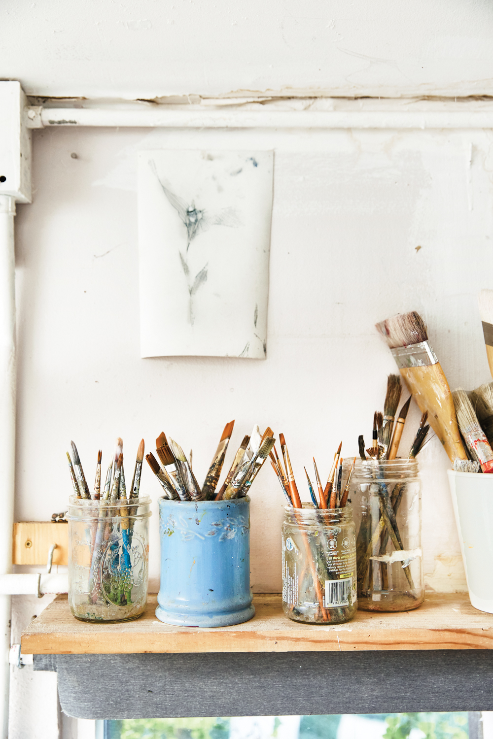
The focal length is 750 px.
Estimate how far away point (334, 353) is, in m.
0.835
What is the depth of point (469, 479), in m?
0.721
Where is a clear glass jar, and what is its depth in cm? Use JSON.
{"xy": [387, 534], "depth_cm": 75.2}
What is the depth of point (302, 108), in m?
0.842
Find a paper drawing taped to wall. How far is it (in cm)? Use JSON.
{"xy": [205, 251], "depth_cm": 82.9}
